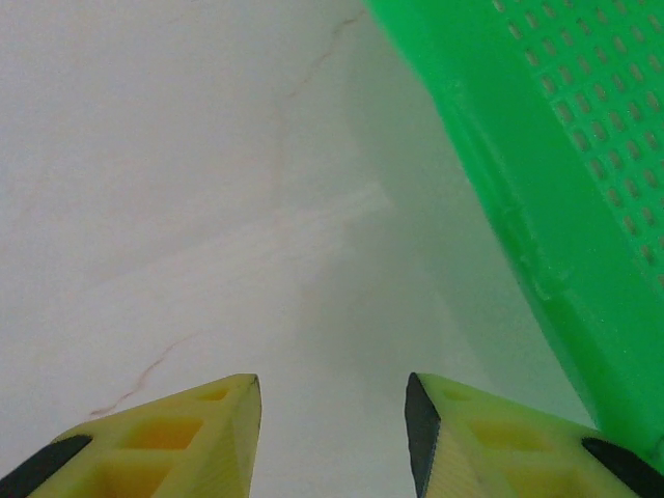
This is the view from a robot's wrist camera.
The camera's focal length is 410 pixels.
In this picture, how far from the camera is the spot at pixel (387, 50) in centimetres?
15.7
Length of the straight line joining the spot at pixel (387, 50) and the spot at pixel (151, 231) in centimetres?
12.0
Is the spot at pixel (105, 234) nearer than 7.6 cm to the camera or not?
no
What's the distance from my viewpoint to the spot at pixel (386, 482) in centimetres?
16.3
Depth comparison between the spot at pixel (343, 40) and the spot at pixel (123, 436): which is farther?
spot at pixel (343, 40)
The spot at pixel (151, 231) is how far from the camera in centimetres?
17.0
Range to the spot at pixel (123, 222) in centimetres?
17.2
